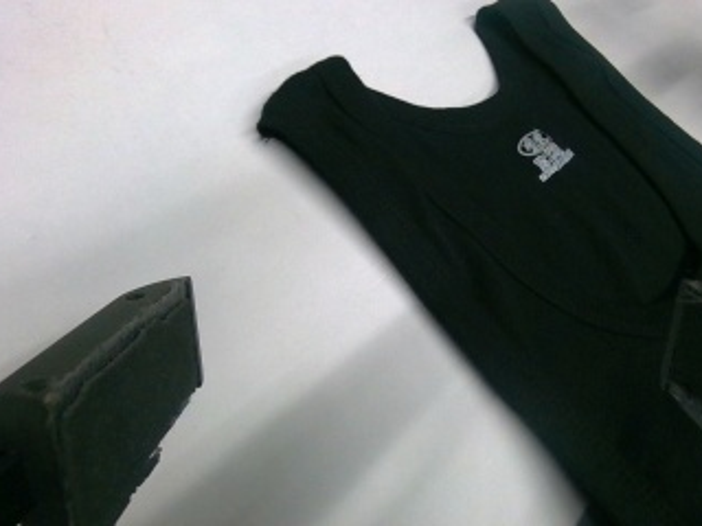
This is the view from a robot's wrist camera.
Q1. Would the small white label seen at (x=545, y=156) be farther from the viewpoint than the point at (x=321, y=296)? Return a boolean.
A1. True

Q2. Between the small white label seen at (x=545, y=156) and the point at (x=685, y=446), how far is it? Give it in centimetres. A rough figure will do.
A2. 13

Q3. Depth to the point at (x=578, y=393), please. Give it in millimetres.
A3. 157

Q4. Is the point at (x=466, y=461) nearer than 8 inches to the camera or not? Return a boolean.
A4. True

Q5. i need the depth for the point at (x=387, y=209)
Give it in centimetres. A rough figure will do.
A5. 18

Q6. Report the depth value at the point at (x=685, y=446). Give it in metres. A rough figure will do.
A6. 0.16

